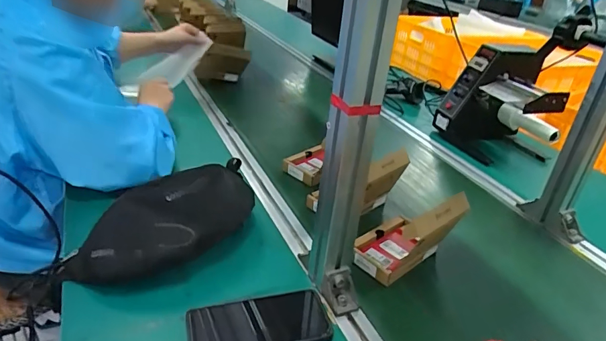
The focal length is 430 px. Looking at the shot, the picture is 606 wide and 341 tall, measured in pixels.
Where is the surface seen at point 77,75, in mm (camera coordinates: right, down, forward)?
(-313, -132, 595)

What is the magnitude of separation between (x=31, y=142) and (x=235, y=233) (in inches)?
13.05

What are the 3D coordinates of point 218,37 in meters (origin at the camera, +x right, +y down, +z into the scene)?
(-0.283, -0.445, 1.432)

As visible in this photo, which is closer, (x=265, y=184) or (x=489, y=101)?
(x=265, y=184)

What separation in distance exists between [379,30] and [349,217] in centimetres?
23.5

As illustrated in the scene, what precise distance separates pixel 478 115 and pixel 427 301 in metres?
0.590

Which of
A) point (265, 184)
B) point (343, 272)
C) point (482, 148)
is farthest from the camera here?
point (482, 148)

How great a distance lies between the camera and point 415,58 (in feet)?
7.893

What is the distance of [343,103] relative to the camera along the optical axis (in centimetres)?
45.4

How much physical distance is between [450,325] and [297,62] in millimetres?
1311

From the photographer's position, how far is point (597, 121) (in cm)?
67.6

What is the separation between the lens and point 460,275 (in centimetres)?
71.1

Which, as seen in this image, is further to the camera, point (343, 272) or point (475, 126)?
point (475, 126)

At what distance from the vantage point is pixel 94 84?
62.2cm

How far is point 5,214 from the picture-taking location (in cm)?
67.8

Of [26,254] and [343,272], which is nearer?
[343,272]

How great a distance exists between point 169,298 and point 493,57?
91.8 cm

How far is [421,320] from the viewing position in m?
0.701

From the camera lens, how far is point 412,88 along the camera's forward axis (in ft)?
4.534

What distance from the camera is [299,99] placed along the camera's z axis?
126.0cm

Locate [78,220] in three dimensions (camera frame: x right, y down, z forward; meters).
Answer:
(-0.361, 0.080, 0.690)

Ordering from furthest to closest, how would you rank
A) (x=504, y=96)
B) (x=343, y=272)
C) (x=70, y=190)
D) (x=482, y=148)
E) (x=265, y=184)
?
(x=482, y=148)
(x=504, y=96)
(x=265, y=184)
(x=70, y=190)
(x=343, y=272)

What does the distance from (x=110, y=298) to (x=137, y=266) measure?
5.0 centimetres
